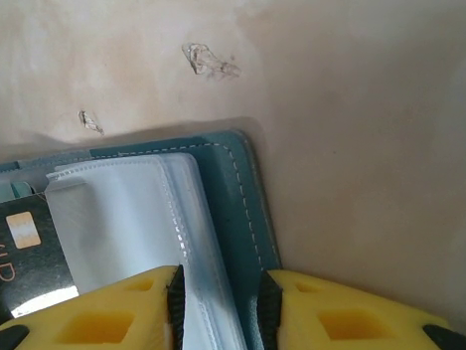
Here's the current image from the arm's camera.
Query: how far till the fingertips are even with the card holder located at x=236, y=164
[cm] Use a full sentence.
Result: The remaining forward travel before the fingers are even with the card holder located at x=236, y=164 is 0.8 cm.
Query: What two moves in the plane at right angles to the fingers would put the TCP in line with the card holder located at x=236, y=164? [cm] Use a full sentence.
Result: Relative to where the gripper currently aims, the card holder located at x=236, y=164 lies 0.2 cm right and 2.9 cm up.
Query: Which way to the dark card located at x=1, y=255 from the tool tip, left or right? Use a full sentence.
Result: Measured against the claw, the dark card located at x=1, y=255 lies left.
Query: What is the projected distance from the fingertips to the dark card located at x=1, y=255 along the approach direction? [cm] Use a full sentence.
Result: Only counting the approach direction, the dark card located at x=1, y=255 is forward of the fingertip plane by 2.3 cm.
